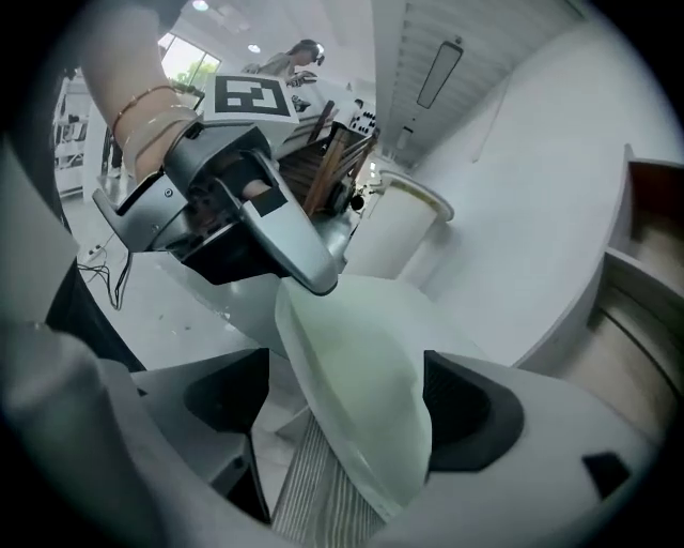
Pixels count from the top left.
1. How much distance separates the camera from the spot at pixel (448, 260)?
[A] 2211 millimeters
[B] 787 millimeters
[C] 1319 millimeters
[B] 787 millimeters
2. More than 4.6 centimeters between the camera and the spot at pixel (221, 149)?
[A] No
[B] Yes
[B] Yes
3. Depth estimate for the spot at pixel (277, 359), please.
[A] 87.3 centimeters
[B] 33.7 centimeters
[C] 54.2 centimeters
[C] 54.2 centimeters
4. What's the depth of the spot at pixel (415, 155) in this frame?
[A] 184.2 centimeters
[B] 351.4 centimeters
[B] 351.4 centimeters
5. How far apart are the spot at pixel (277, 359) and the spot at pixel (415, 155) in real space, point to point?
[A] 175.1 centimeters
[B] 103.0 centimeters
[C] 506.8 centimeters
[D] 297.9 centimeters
[C] 506.8 centimeters
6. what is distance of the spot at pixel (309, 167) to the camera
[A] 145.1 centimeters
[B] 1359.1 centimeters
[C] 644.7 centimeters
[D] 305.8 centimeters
[D] 305.8 centimeters
